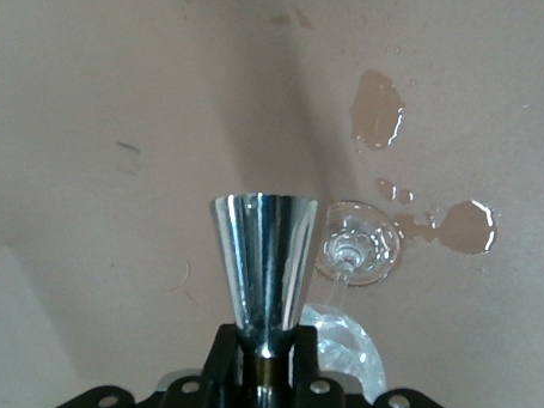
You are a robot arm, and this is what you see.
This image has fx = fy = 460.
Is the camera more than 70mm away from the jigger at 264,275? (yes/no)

yes

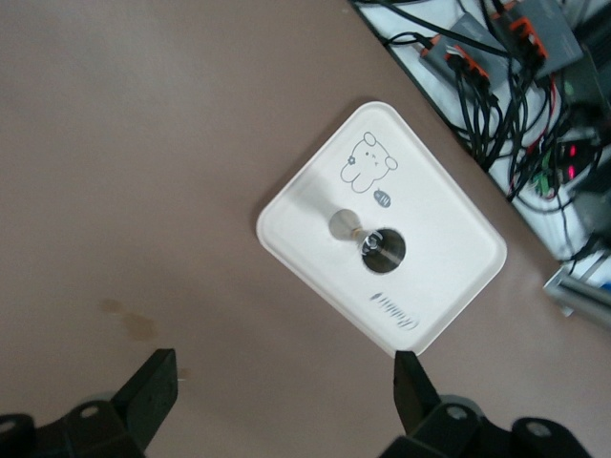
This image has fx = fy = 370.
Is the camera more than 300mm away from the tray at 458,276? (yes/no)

yes

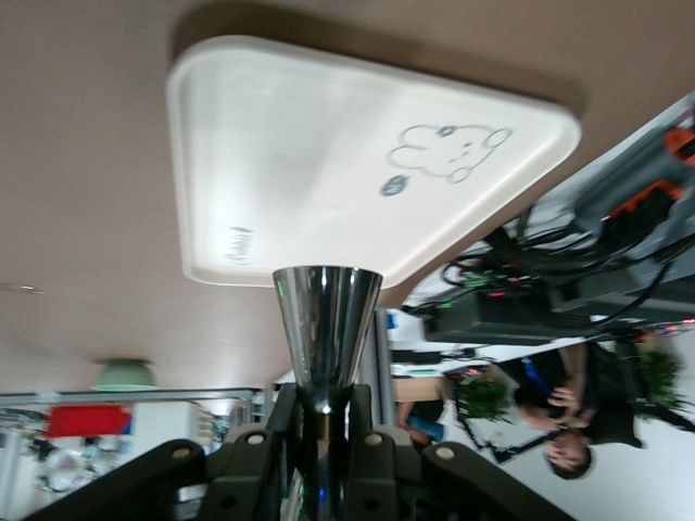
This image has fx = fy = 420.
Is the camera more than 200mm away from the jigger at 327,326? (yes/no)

no

